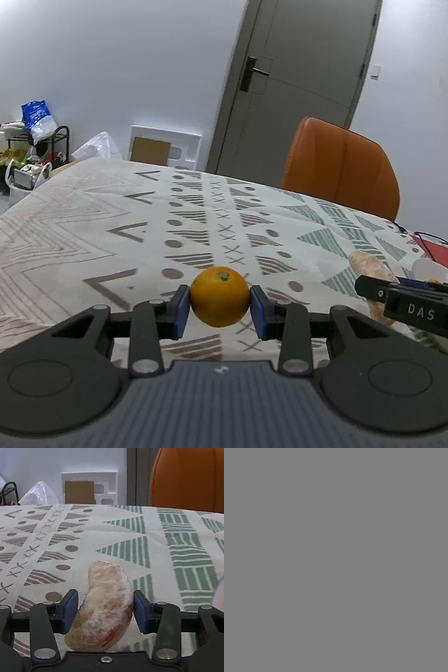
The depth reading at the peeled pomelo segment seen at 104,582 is 139 mm.
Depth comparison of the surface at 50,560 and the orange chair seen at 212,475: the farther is the orange chair seen at 212,475.
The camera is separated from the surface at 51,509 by 429 mm.
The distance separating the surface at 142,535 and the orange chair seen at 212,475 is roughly 467 mm.
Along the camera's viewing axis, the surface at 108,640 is 113 mm out.
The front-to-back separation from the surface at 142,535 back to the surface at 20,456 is 1201 mm.
